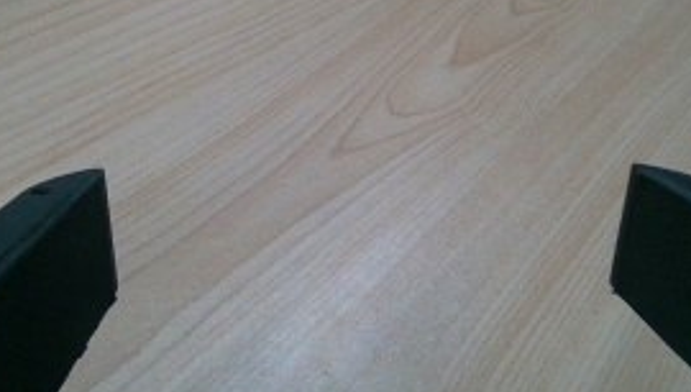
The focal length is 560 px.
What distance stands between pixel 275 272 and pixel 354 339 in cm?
2.7

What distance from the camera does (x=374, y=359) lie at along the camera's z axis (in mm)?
140

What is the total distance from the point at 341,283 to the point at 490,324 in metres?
0.04

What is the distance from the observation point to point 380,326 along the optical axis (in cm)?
14.6

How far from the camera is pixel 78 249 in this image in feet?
0.27

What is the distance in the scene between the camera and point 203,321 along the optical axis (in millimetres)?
139

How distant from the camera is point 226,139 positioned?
0.18 m

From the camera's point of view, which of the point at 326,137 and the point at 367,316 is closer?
the point at 367,316

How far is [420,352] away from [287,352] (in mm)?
33

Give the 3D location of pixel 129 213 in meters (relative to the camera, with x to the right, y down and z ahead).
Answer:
(-0.062, 0.005, 0.156)

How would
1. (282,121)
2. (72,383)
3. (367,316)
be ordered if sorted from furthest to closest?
(282,121), (367,316), (72,383)

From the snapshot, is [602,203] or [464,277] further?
[602,203]

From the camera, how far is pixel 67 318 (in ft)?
0.26

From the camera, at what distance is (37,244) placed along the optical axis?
2.75 inches

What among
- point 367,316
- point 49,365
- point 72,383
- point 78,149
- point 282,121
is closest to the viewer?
point 49,365

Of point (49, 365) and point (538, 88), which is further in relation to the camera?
point (538, 88)

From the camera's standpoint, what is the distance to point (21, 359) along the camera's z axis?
6.7 centimetres

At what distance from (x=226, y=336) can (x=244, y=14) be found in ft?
0.47

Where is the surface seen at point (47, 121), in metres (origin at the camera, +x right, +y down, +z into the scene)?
(-0.098, -0.024, 0.174)

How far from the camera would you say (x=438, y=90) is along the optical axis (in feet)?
0.69

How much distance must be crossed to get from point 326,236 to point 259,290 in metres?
0.03

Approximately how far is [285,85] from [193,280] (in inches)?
3.38

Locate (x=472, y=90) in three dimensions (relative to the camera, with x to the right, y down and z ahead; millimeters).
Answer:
(48, -40, 214)
